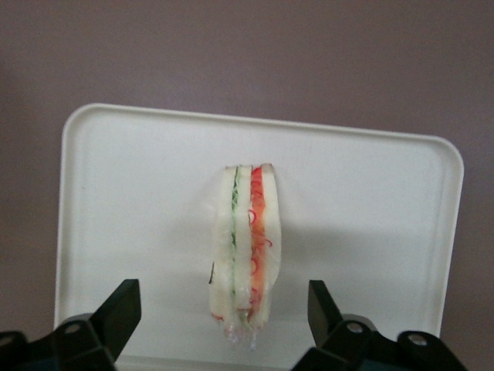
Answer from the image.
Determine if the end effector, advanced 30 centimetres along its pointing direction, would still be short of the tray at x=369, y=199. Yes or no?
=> no
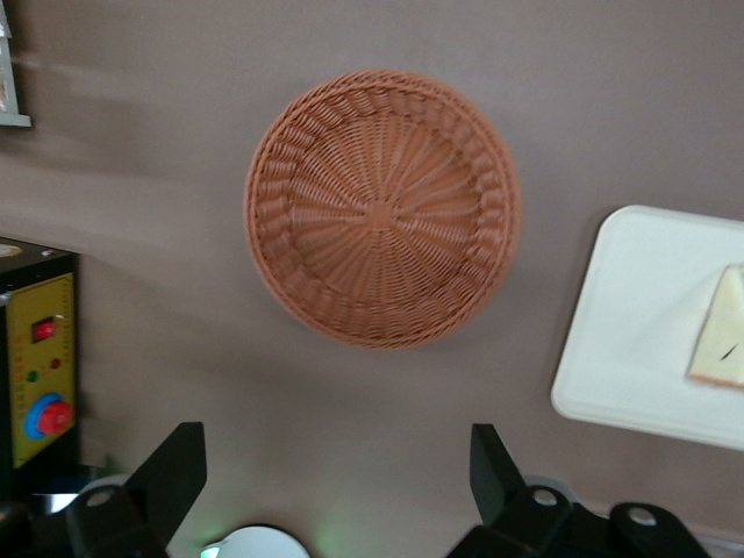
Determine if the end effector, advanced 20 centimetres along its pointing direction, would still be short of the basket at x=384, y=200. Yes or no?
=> yes
